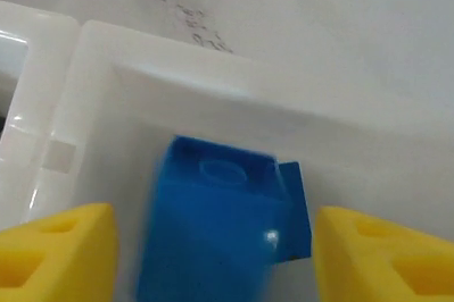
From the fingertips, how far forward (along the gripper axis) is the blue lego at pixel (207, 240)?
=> 1.2 cm.
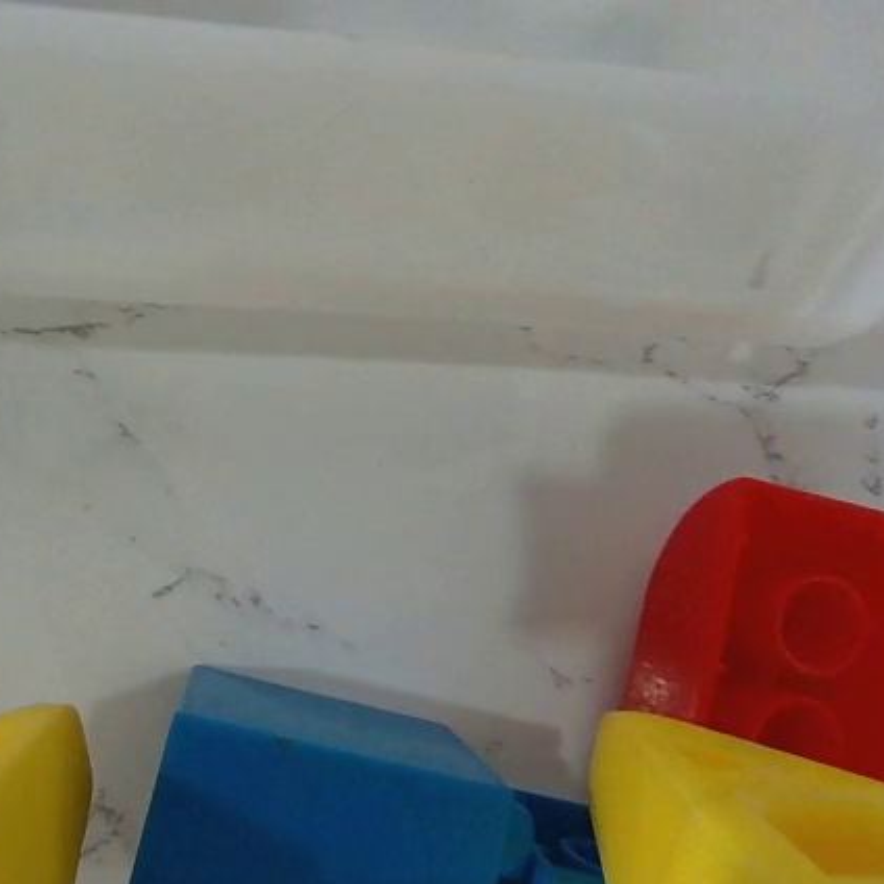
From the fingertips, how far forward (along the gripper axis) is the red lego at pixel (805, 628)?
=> 1.5 cm.
